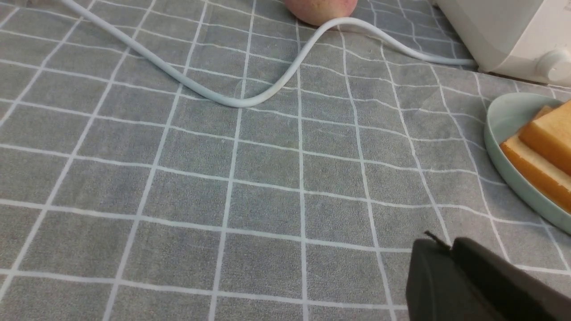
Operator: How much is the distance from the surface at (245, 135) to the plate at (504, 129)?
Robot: 23.9 cm.
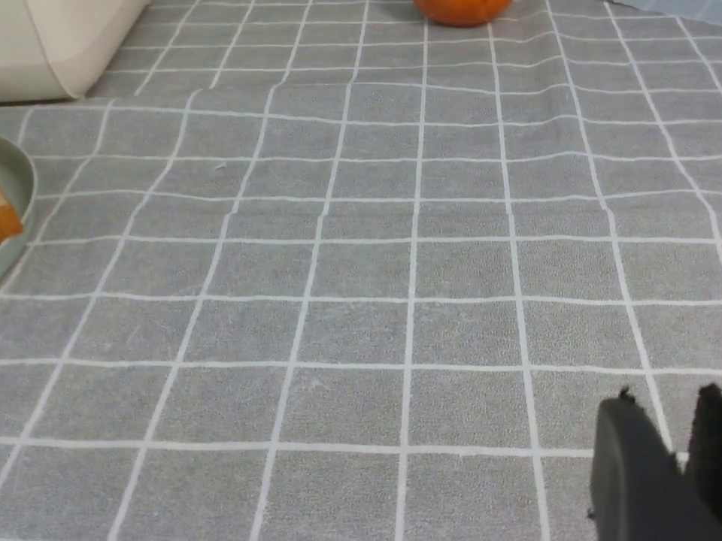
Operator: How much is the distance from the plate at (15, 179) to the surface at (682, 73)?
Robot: 41.7 cm.
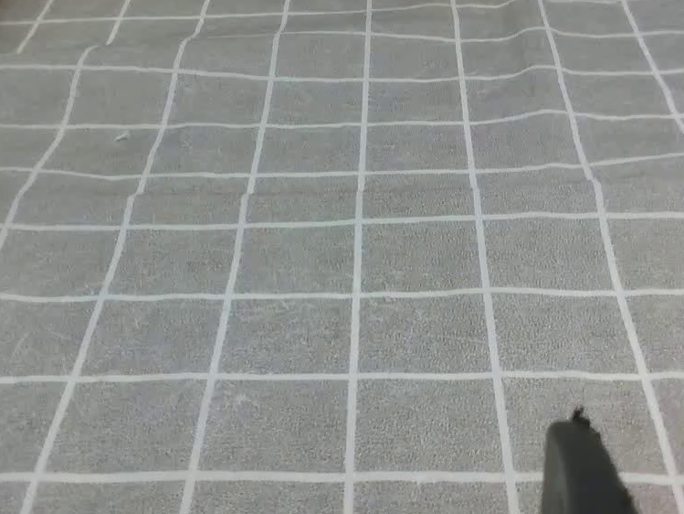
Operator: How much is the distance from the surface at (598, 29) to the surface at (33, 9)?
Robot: 33.2 cm.
